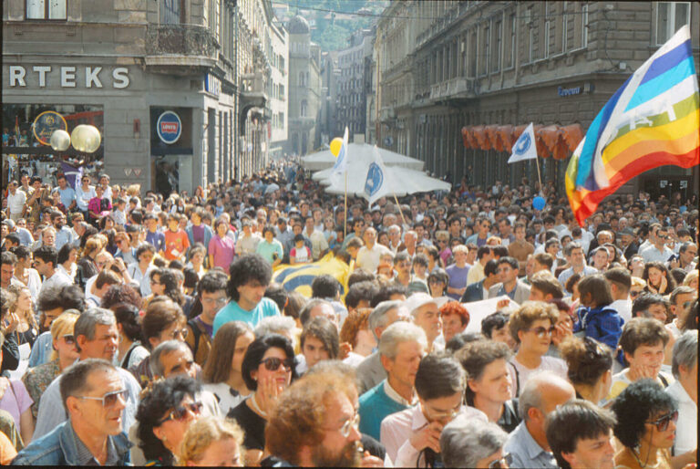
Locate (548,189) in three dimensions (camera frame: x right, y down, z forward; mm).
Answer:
(6415, -1460, 30203)

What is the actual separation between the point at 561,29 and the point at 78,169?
1673 cm

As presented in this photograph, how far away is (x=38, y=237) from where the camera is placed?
13008 mm

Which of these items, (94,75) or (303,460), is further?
(94,75)

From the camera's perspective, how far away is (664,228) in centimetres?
1304

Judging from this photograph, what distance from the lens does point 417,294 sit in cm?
737

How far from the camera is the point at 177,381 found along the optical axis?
4.57 m

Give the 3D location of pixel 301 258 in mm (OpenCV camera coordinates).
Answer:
(-693, 344, 13273)

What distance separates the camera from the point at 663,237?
12.4 metres

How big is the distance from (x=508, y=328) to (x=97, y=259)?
16.8ft

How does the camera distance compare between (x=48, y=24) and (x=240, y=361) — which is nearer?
(x=240, y=361)

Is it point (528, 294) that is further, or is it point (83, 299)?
point (528, 294)

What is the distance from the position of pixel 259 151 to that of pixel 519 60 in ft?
103

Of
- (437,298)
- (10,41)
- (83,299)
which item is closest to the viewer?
(83,299)

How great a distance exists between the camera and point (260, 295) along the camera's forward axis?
7422 millimetres

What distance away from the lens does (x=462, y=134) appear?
45.6 metres

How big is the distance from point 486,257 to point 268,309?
13.0 feet

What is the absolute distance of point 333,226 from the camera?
1672 cm

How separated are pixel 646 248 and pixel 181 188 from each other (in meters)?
17.6

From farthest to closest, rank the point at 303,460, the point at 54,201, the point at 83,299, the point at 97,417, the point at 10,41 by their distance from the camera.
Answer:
the point at 10,41 → the point at 54,201 → the point at 83,299 → the point at 97,417 → the point at 303,460

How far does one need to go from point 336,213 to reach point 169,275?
9.63 meters

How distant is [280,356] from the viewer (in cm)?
529

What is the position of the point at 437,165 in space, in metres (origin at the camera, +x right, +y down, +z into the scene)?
(5.55, -4.39, 59.56)
